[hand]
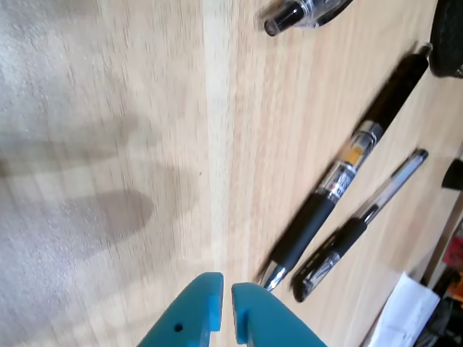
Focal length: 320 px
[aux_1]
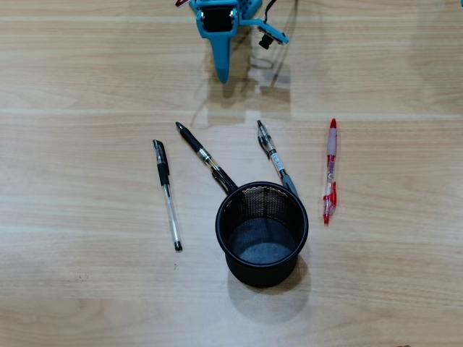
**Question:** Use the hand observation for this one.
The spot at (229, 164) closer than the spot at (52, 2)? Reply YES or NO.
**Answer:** NO

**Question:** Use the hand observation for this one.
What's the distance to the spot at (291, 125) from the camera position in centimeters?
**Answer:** Roughly 17.8 cm.

